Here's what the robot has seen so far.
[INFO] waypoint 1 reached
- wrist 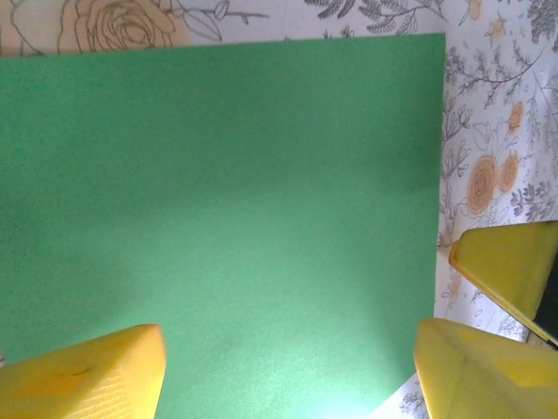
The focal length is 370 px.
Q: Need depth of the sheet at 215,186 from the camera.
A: 114 mm.
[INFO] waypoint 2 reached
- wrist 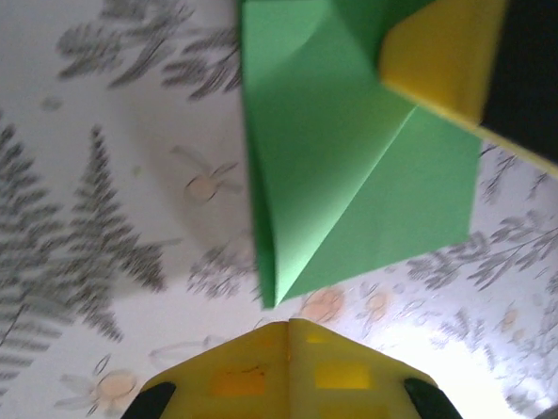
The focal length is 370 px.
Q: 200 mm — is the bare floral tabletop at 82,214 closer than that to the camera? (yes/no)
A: Yes.
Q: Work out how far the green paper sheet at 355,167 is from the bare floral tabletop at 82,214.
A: 81 mm.
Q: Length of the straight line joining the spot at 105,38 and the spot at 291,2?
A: 47 mm.
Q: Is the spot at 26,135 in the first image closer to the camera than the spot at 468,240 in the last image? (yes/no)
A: Yes.
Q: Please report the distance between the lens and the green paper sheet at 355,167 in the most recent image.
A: 120 mm.
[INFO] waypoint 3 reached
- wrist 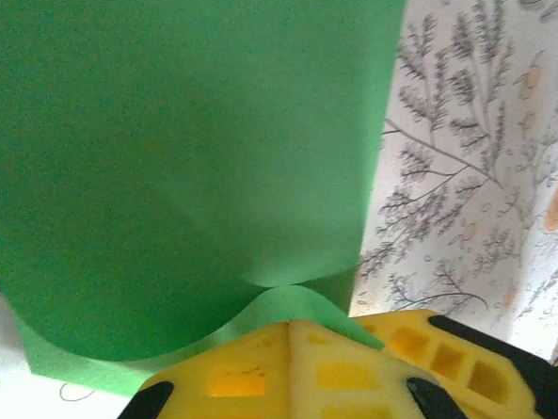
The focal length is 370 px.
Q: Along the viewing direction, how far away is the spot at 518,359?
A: 111 mm.
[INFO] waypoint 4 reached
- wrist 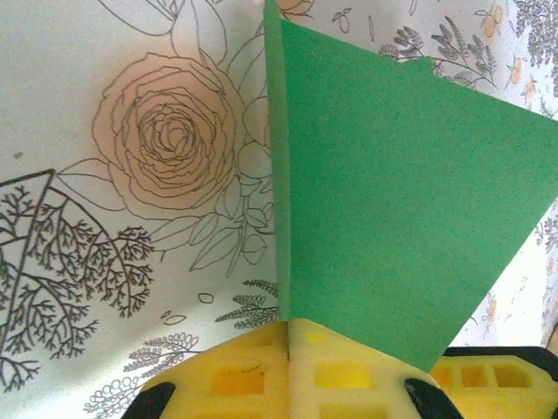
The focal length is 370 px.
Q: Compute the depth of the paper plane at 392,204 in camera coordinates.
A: 106 mm.
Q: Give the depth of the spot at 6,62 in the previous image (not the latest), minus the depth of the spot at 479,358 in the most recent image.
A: -72 mm.
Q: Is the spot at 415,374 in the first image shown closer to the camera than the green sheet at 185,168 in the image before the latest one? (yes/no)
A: No.
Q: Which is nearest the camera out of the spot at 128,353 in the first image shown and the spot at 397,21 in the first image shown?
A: The spot at 128,353 in the first image shown.
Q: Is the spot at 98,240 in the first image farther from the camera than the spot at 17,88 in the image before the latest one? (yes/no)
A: Yes.
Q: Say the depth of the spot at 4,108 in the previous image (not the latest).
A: 63 mm.
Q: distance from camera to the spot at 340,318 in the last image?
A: 119 mm.
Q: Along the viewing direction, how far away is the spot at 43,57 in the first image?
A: 80 mm.
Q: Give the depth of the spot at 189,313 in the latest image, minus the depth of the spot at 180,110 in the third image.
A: 26 mm.
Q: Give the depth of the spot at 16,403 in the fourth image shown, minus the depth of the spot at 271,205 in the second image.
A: -31 mm.
